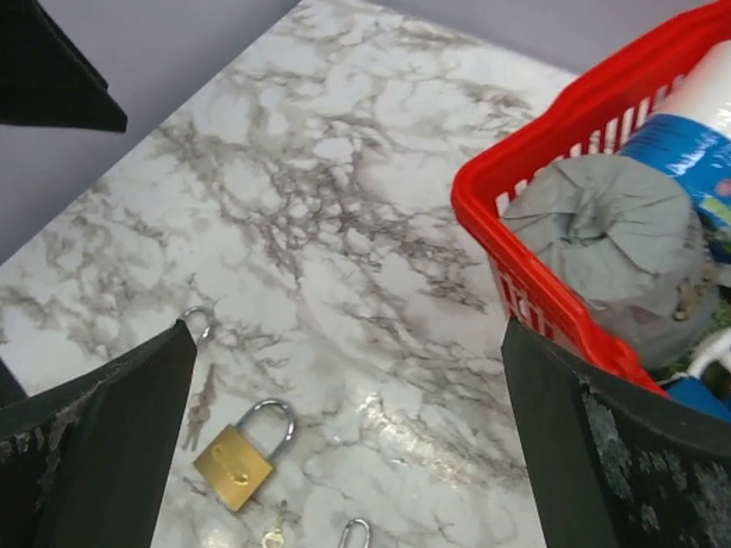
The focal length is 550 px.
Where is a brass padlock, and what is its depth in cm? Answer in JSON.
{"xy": [235, 469], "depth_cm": 50.3}
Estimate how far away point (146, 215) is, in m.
0.71
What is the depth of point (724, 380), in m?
0.33
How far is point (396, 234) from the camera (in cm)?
61.7
